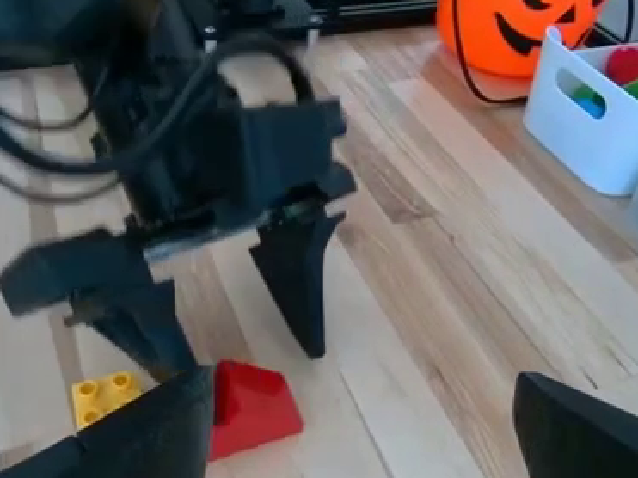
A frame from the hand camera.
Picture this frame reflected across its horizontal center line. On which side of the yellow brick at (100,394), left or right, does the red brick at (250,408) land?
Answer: right
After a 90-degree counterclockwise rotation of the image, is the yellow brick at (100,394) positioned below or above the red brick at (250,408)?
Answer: below
